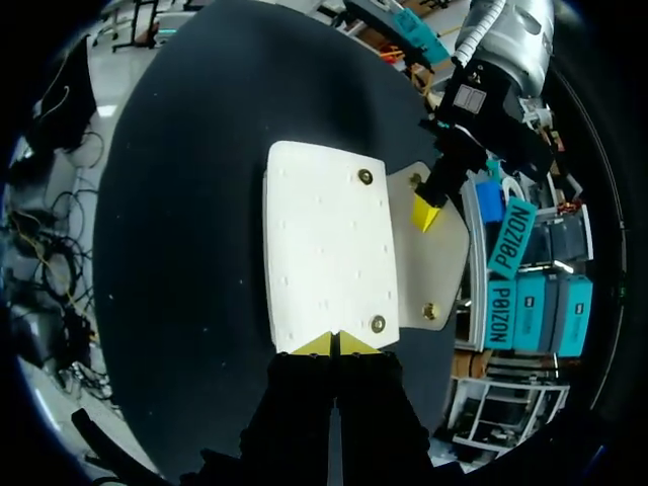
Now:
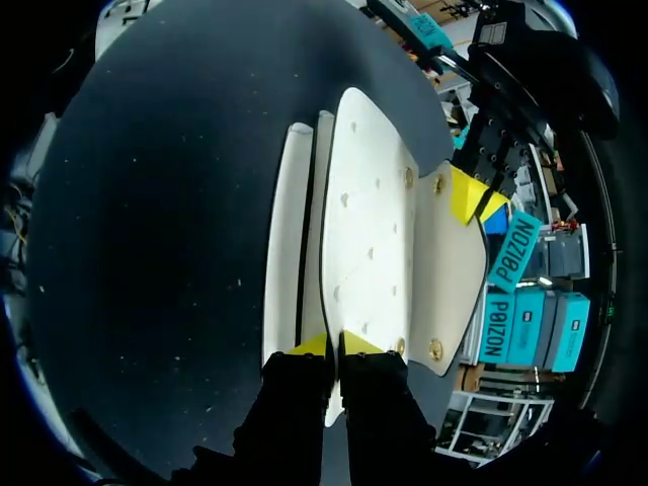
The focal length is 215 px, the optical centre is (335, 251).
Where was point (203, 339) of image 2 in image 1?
[220, 317]
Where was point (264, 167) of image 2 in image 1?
[250, 207]
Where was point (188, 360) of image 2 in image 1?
[211, 331]
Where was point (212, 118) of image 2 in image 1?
[211, 179]
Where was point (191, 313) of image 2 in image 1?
[213, 301]
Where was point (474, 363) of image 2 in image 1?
[480, 350]
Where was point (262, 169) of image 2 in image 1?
[249, 209]
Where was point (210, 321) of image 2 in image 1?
[224, 306]
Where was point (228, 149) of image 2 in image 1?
[225, 199]
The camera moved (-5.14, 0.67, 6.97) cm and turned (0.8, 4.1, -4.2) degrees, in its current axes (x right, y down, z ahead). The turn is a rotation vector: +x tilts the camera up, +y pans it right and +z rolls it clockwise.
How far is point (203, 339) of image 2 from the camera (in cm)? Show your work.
Match in image 1: (220, 317)
Lens distortion: too large to triangulate
Estimated depth: about 9.8 cm
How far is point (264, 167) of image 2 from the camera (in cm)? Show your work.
Match in image 1: (250, 207)
Lens distortion: too large to triangulate
Estimated depth: about 13.1 cm
